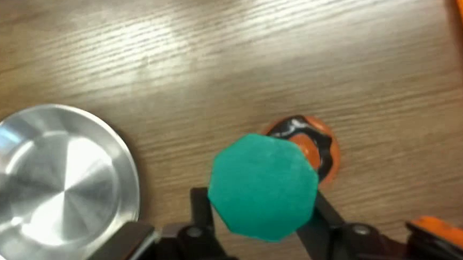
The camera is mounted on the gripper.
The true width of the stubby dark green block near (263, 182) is 0.039 metres.
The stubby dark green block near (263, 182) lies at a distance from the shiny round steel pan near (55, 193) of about 0.225 metres.
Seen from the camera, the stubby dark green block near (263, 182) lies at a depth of 0.146 metres.
